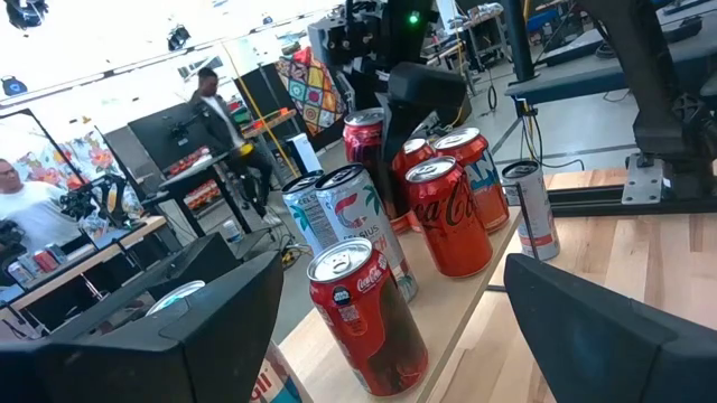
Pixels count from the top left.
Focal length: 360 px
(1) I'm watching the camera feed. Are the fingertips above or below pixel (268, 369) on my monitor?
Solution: Above.
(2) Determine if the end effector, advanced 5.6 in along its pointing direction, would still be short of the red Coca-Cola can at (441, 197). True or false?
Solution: True.
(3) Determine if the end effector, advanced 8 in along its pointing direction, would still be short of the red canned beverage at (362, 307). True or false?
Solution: False.
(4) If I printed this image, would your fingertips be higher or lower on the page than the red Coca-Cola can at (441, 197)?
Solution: Lower.
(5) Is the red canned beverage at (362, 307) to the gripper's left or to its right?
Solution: Left.
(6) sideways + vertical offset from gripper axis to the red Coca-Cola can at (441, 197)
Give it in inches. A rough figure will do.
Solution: Right by 3 in; down by 2 in.
